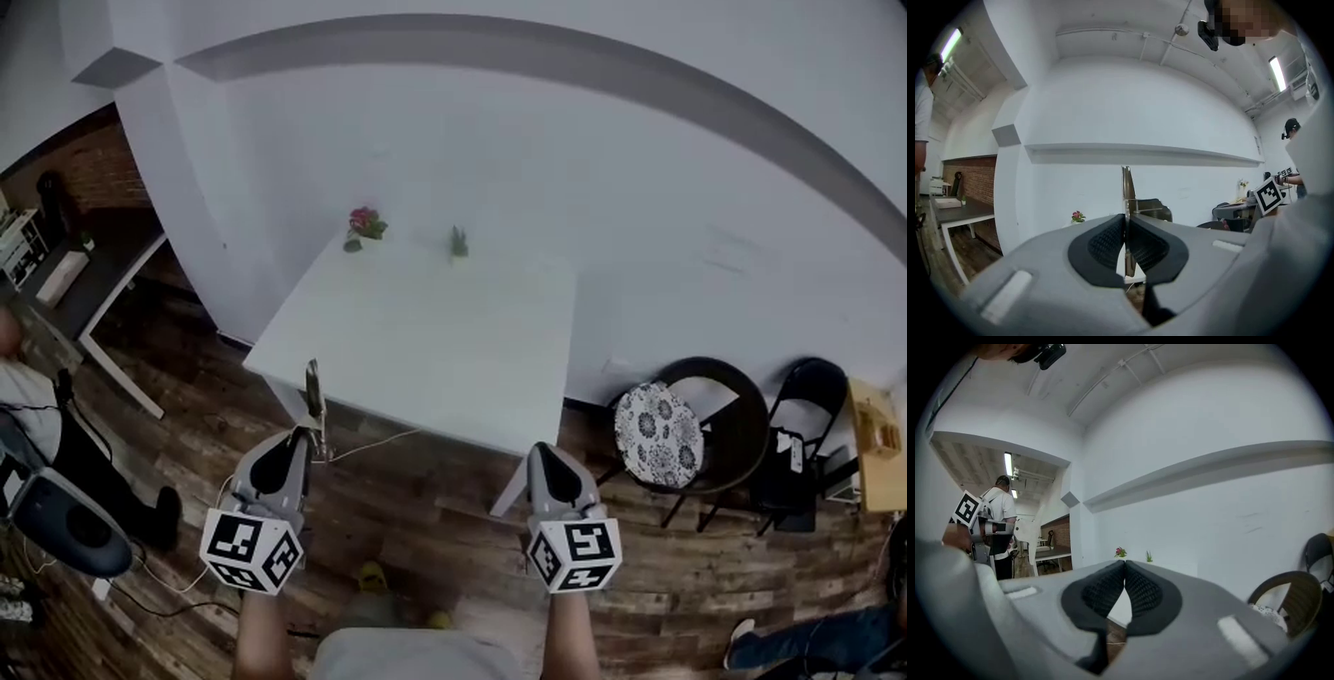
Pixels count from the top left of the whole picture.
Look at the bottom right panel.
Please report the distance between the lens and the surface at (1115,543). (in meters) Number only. 1.09
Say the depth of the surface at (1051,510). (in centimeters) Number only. 268
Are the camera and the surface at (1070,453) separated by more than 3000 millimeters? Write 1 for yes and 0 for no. 0
